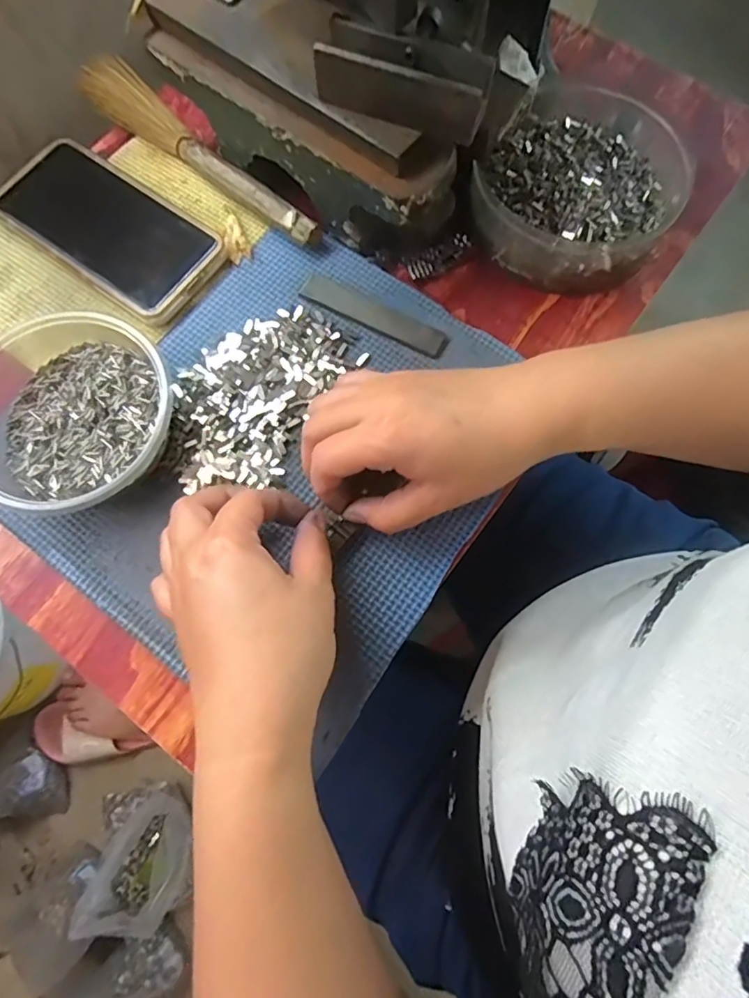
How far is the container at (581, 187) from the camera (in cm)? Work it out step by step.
Edge pixels: (642, 103), (511, 273)
Real size across the view ≈ 14.5 cm
Size in pixels = √((642 − 511)² + (273 − 103)²) = 215 px
Focal length ≈ 540 px
Distance = focal length × real size / size in pixels = 540 × 14.5 / 215 = 36.4 cm
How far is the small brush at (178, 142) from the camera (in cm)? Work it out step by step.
Edge pixels: (89, 63), (303, 245)
Real size across the view ≈ 19.5 cm
Size in pixels = √((303 − 89)² + (245 − 63)²) = 281 px
Distance = focal length × real size / size in pixels = 540 × 19.5 / 281 = 37.5 cm
